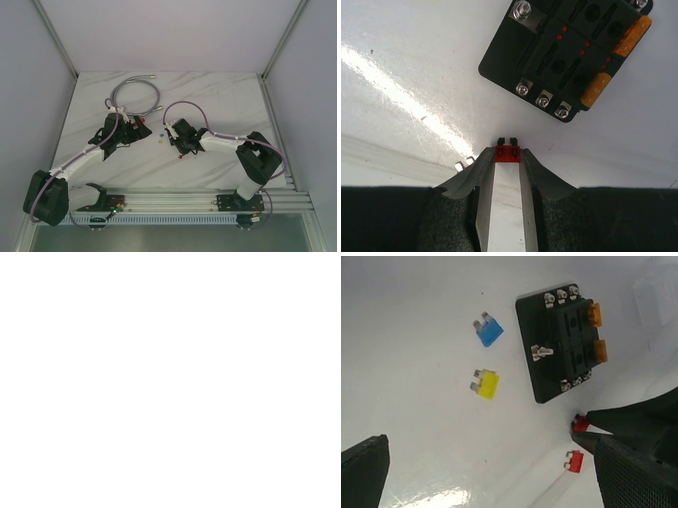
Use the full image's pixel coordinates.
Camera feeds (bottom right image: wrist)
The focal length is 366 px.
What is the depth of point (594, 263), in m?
0.327
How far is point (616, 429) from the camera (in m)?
0.311
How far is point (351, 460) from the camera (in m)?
0.116
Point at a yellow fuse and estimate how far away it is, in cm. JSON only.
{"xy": [487, 385], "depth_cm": 26.3}
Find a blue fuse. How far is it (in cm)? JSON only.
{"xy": [489, 331], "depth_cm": 26.0}
